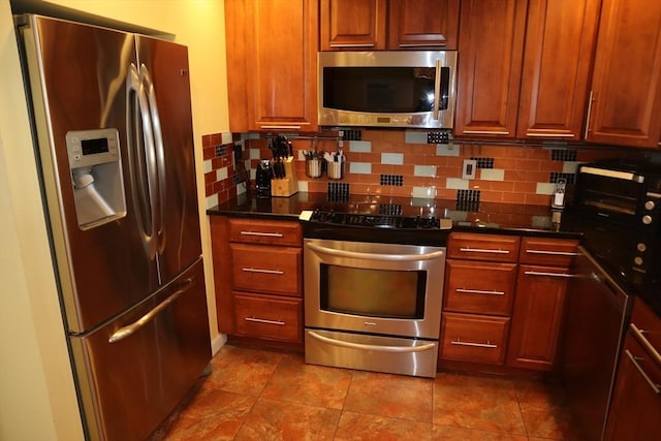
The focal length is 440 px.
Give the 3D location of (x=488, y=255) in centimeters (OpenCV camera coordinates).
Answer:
(82, 18, 231)

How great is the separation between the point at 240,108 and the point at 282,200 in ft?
2.01

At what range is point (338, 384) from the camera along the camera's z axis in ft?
8.14

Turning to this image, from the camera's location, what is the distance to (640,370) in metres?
1.48

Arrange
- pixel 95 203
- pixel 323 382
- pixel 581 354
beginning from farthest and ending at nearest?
pixel 323 382
pixel 581 354
pixel 95 203

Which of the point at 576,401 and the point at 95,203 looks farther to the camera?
the point at 576,401

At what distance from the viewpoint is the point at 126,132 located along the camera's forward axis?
1695 mm

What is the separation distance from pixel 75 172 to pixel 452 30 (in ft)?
6.29

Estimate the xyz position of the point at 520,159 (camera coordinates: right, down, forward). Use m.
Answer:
(1.17, -0.37, 2.74)

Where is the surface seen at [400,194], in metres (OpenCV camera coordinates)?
(0.46, -0.17, 2.93)

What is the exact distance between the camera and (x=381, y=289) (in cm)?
246

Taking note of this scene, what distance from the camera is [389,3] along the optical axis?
2367mm

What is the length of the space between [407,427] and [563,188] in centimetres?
164

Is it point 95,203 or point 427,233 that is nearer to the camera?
point 95,203

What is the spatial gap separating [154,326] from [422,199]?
1750 millimetres

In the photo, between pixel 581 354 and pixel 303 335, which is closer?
pixel 581 354

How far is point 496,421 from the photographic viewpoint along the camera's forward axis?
2.20 metres

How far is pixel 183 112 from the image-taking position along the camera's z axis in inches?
82.0

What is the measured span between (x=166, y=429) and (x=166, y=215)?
1.04 meters

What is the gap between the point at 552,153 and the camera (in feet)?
8.82

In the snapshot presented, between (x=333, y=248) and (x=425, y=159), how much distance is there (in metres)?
0.92

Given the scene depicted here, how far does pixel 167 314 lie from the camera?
2.04 meters

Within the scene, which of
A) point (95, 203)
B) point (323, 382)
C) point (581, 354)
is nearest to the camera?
point (95, 203)
